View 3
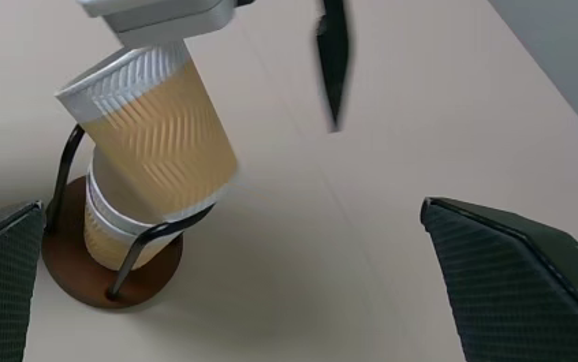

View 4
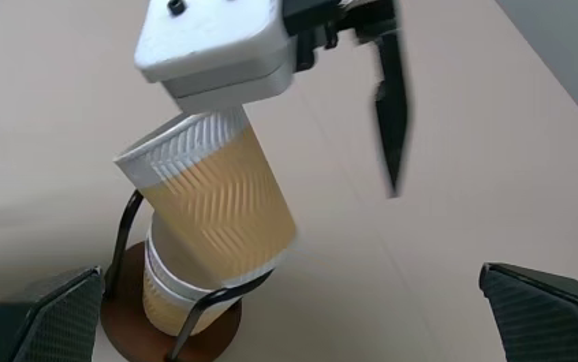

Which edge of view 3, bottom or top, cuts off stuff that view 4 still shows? top
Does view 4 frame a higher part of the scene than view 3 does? yes
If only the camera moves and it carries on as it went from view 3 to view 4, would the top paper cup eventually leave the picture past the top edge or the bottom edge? the bottom edge
